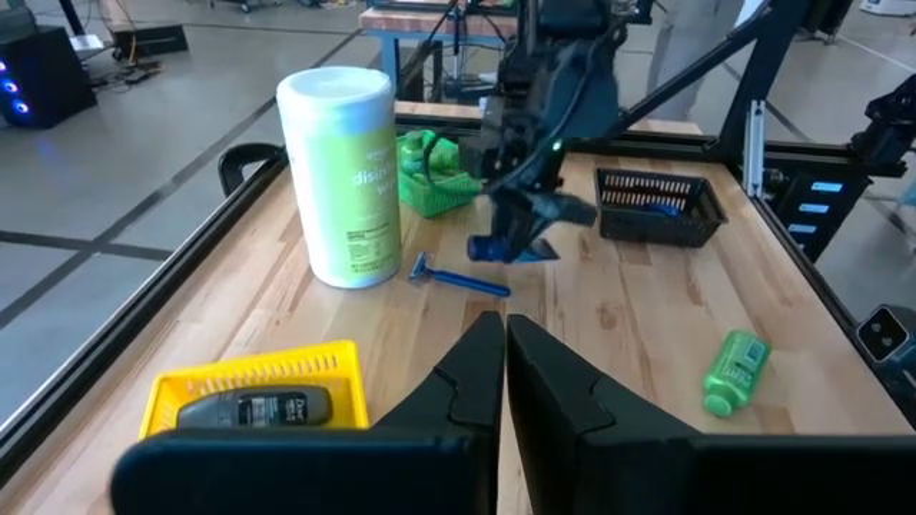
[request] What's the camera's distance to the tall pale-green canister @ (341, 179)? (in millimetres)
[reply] Estimated at 434 millimetres.
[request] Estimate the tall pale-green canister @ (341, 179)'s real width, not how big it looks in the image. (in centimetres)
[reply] Roughly 9.8 centimetres.
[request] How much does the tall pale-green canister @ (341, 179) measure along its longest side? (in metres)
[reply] That's around 0.230 metres.
